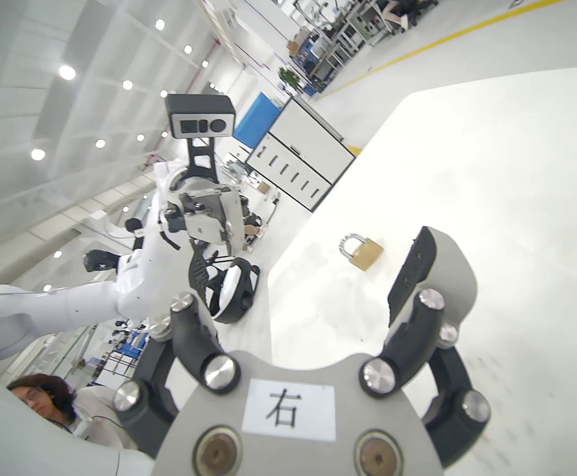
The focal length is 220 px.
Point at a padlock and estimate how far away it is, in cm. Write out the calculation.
Pixel: (365, 255)
Endpoints: (350, 261), (367, 238)
Span in pixels = √((367 - 350)² + (261 - 238)²) = 29 px
Physical span ≈ 4.2 cm
Depth = focal length · physical span / span in pixels = 220 · 4.2 / 29 = 31.9 cm
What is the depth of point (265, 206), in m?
4.290
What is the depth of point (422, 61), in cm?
219.0
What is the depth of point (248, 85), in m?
5.909
